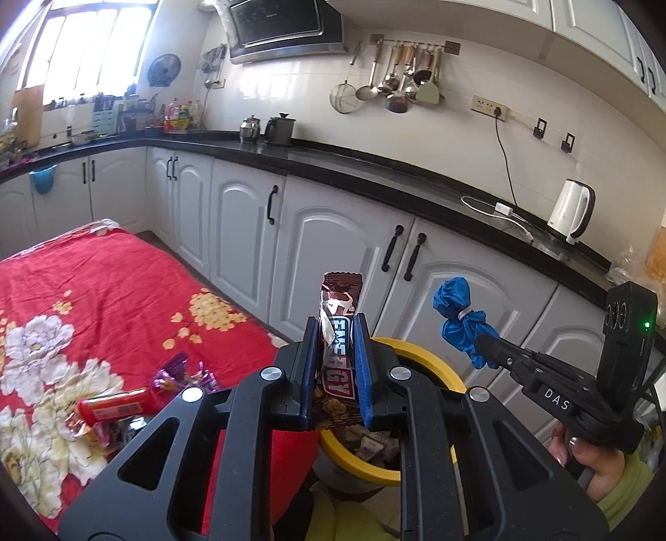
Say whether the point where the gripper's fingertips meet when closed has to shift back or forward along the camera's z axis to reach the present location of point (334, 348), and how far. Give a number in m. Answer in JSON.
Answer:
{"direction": "back", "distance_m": 0.023}

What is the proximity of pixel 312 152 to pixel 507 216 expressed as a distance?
0.82 meters

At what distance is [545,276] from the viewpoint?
0.43 meters

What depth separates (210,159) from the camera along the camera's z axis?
0.89 meters

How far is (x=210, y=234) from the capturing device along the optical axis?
1028 mm

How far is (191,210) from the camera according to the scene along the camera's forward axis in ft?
3.49

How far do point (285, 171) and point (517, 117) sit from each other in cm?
96.0

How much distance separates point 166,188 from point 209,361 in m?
1.29

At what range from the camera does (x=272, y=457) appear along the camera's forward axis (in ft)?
0.62

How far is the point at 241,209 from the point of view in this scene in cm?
86.8

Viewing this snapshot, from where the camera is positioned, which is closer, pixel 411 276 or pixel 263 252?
pixel 411 276

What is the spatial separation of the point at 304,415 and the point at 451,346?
26.05 inches

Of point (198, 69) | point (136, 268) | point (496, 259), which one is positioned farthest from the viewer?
point (198, 69)

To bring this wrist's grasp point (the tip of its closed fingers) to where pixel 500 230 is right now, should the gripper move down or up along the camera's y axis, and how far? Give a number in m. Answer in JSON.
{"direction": "up", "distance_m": 0.107}

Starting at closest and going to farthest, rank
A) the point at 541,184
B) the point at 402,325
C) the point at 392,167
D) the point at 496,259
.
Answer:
the point at 496,259 → the point at 402,325 → the point at 541,184 → the point at 392,167

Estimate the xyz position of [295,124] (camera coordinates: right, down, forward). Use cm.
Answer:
(-20.5, -78.1, 126.2)

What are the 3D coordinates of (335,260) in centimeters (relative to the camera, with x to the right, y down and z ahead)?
(0.7, -1.2, 72.6)

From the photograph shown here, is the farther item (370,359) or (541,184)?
(541,184)

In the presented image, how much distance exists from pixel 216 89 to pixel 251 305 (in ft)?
5.49

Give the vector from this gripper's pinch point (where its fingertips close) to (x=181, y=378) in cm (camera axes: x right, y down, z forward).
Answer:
(-15.6, 8.3, 8.3)

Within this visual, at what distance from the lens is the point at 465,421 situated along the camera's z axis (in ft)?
0.20

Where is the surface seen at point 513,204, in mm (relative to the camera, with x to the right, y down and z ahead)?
(746, -251, 846)

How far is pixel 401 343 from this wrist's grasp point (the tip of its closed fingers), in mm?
363

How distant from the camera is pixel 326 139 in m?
1.21

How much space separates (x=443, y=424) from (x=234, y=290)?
3.610 feet

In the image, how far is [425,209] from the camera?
0.53 metres

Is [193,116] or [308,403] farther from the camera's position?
[193,116]
